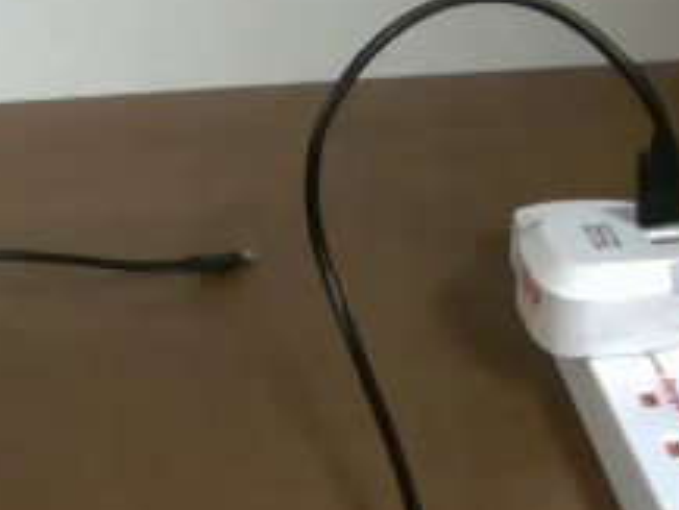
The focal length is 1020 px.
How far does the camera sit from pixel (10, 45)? 23.1 in from the camera.
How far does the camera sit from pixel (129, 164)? 21.0 in from the camera.
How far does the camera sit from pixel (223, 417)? 14.5 in from the camera.
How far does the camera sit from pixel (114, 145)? 21.8 in from the camera.
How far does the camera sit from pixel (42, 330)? 16.1 in from the camera.
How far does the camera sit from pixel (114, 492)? 13.2 in from the camera.
